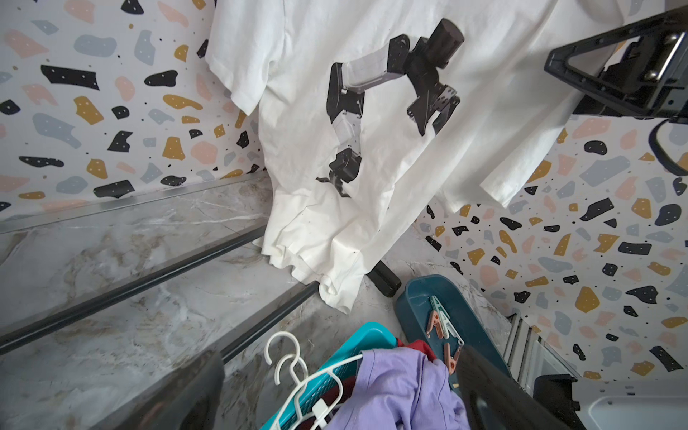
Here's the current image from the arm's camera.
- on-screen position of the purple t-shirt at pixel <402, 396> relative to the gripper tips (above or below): Below.
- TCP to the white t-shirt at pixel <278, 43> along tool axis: 352 millimeters.
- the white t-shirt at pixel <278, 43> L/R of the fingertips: Left.
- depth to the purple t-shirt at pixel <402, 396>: 299 millimeters.
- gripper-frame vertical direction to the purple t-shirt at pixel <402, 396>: Down.
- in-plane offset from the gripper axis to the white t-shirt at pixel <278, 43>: 87 millimeters to the left, 147 millimeters up.
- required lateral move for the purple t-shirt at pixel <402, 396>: Right.
